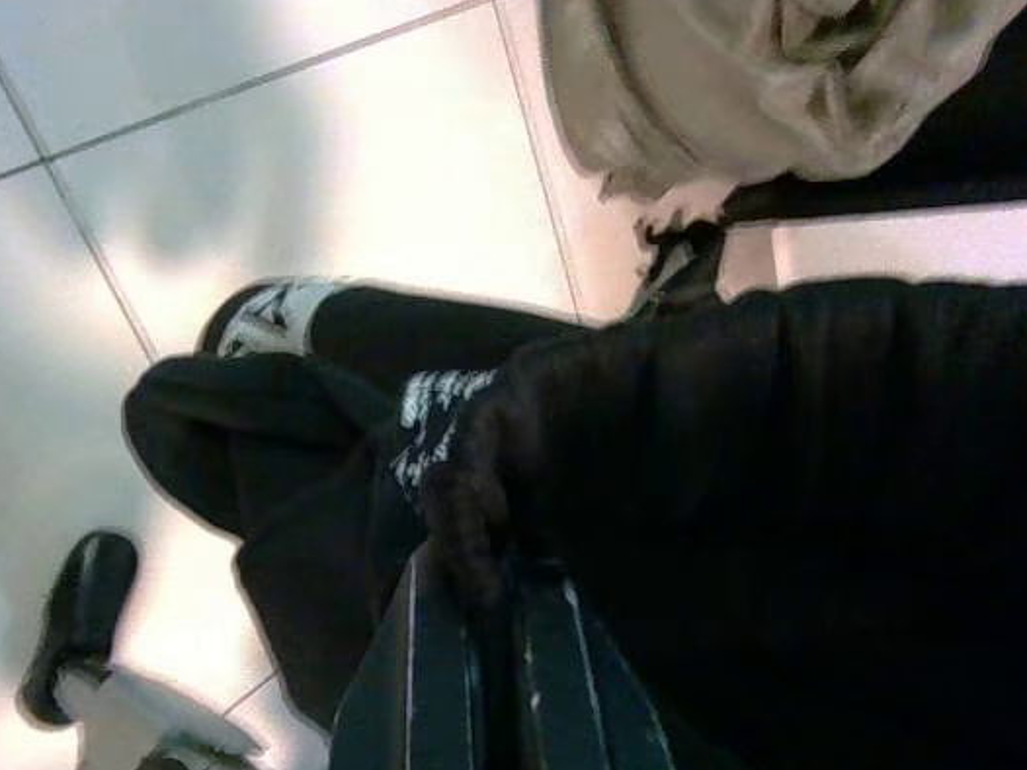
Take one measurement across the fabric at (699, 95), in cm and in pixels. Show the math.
Real size ≈ 39.2 cm
Edge pixels: (553, 95), (947, 95)
Size in the image = 947 - 553 = 394 px
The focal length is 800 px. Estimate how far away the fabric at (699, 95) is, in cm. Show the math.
Distance from the camera = focal length × real size / size in the image = 800 × 39.2 / 394 = 79.6 cm
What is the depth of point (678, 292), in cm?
106.5
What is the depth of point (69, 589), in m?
0.666
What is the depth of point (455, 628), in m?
0.080
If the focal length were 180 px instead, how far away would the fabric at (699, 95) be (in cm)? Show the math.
Distance from the camera = focal length × real size / size in the image = 180 × 39.2 / 394 = 17.9 cm
